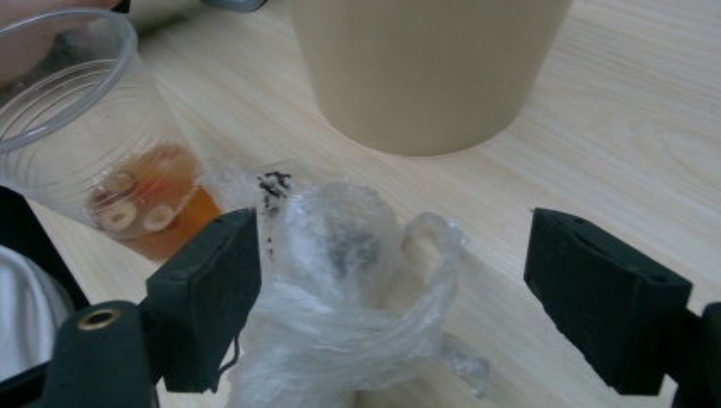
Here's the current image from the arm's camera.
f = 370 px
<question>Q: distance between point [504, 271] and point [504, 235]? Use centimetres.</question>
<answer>1.8 centimetres.</answer>
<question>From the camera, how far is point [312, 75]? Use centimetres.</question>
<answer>20.2 centimetres.</answer>
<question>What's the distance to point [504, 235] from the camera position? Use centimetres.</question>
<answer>17.2 centimetres.</answer>
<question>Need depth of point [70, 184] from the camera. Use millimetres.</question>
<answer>116 millimetres.</answer>
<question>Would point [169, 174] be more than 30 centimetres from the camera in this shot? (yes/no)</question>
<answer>No.</answer>
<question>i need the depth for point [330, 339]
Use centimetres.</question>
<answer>12.3 centimetres.</answer>
